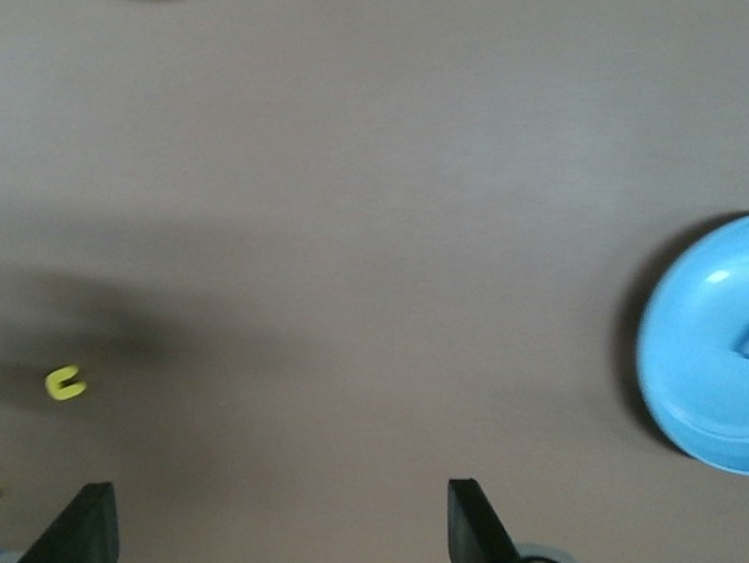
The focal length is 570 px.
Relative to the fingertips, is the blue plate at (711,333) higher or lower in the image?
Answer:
In the image, the blue plate at (711,333) appears higher than the fingertips.
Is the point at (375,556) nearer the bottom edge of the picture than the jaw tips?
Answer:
Yes.
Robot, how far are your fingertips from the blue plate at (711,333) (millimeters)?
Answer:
It's 399 mm.
